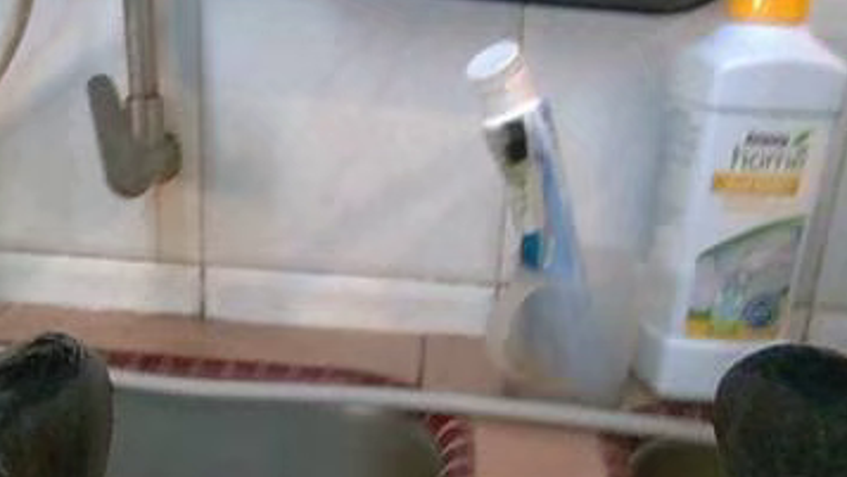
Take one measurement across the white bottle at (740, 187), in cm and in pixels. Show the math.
Real size ≈ 7.8 cm
Endpoints: (664, 172), (815, 203)
Size in the image = √((815 - 664)² + (203 - 172)²) = 154 px
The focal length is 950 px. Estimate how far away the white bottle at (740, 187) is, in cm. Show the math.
Distance = focal length · real size / size in the image = 950 · 7.8 / 154 = 48.1 cm
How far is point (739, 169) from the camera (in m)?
0.49
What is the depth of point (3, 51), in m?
0.54
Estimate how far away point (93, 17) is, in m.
0.58
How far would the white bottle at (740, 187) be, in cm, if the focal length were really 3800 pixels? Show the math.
Distance = focal length · real size / size in the image = 3800 · 7.8 / 154 = 192.5 cm
